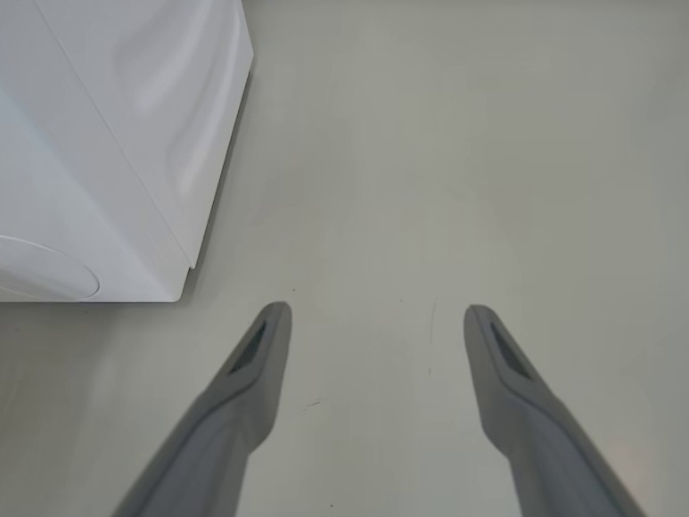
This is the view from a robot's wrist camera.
depth of the spot at (20, 266): 35.3cm
sensor-to-spot at (133, 127) distance: 31.5cm
closest to lens, the spot at (403, 54) or the spot at (680, 476): the spot at (680, 476)
the spot at (376, 489) camera range: 31.5cm
the spot at (388, 501) depth estimate: 31.0cm
the spot at (448, 403) observed depth: 34.3cm
distance the spot at (388, 501) to the spot at (133, 127): 32.3cm
